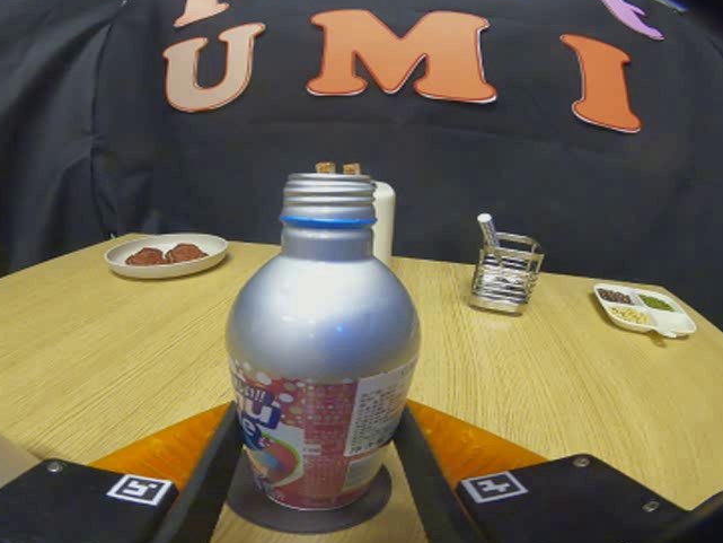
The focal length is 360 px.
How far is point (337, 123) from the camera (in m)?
0.667
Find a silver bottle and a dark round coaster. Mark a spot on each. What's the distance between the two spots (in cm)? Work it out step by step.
Silver bottle: at (322, 348), depth ~ 10.0 cm
Dark round coaster: at (309, 519), depth ~ 14.7 cm
Difference across the image ~ 12.3 cm
Depth difference = 14.7 - 10.0 = 4.7 cm
Total distance = sqrt(difference across the image**2 + depth difference**2) = sqrt(12.3**2 + 4.7**2) = 13.2 cm
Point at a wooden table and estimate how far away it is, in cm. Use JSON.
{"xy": [82, 348], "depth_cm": 32.1}
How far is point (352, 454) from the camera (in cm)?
11.8
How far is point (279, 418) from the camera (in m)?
0.111
